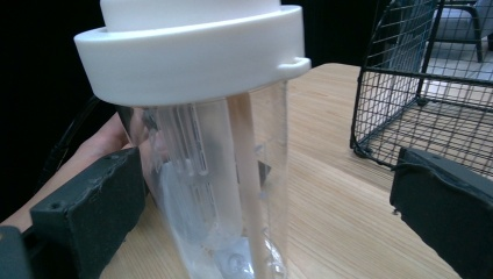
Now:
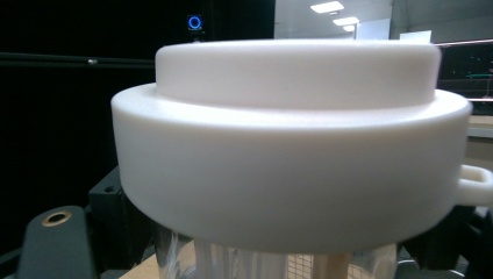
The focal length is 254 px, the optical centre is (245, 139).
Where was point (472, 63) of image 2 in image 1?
out of view
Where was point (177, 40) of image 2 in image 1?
out of view
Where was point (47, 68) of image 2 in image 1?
out of view
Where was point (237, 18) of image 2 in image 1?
out of view
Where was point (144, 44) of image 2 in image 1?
out of view
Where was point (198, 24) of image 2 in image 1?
out of view
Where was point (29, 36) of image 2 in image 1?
out of view
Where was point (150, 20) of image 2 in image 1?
out of view
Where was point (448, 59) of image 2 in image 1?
out of view
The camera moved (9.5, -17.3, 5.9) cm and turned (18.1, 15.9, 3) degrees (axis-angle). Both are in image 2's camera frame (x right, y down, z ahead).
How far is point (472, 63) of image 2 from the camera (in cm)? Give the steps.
In image 1: out of view, so can't triangulate
Depth ≈ 146.0 cm
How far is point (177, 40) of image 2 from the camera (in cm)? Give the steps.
In image 1: out of view, so can't triangulate
Depth ≈ 126.2 cm
